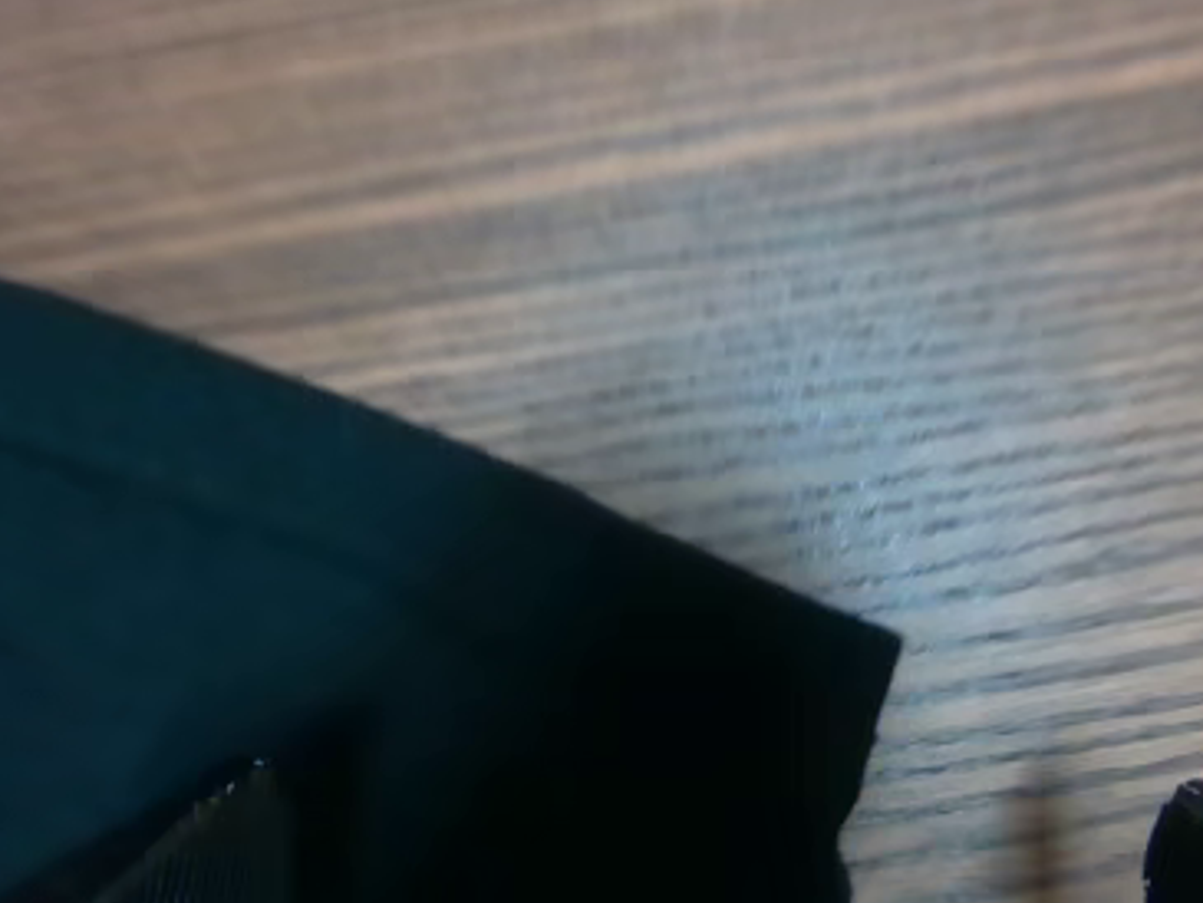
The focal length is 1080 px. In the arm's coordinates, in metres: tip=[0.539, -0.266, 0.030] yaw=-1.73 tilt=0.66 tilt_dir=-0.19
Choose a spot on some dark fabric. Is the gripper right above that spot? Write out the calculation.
Dark fabric: at (70, 558)
Going straight down, the gripper lands at: (715, 785)
Error right in the image: about -0.078 m
Error up in the image: about 0.025 m
Image right, in the arm's axes = (cos(yaw), sin(yaw)) = (cos(-1.73), sin(-1.73)) = (-0.159, -0.987)
Image up, in the arm's axes = (-sin(yaw), cos(yaw)) = (0.987, -0.159)
Move = error right * image right + error up * image up = -0.078 * (-0.159, -0.987) + 0.025 * (0.987, -0.159) = (0.037, 0.073) m
Goal = tip + move = (0.539, -0.266) + (0.037, 0.073) = (0.576, -0.193) m
Length of the move = sqrt(0.037^2 + 0.073^2) = 0.082 m
Lined up (within 0.02 m)? 0.082 >= 0.02, so no
